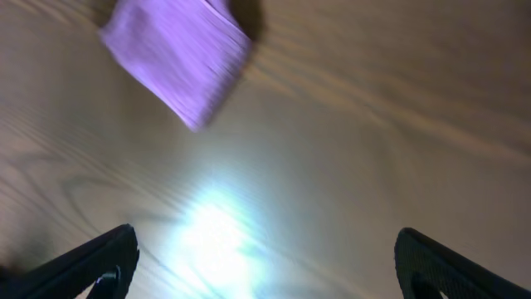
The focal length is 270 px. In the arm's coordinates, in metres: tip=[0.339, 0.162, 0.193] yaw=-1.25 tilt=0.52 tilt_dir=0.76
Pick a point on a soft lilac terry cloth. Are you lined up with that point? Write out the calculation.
Soft lilac terry cloth: at (176, 41)
Where the gripper would land: (307, 187)
Gap right in the image ≈ -0.137 m
Gap up in the image ≈ 0.157 m
Image right, in the arm's axes = (cos(yaw), sin(yaw)) = (cos(-1.25), sin(-1.25)) = (0.315, -0.949)
Image up, in the arm's axes = (-sin(yaw), cos(yaw)) = (0.949, 0.315)
Move = gap right · image right + gap up · image up = -0.137 · (0.315, -0.949) + 0.157 · (0.949, 0.315) = (0.106, 0.179) m
Goal = tip + move = (0.339, 0.162) + (0.106, 0.179) = (0.445, 0.341) m
Length of the move = √(0.106² + 0.179²) = 0.208 m
Lined up (within 0.02 m)? 0.208 ≥ 0.02, so no
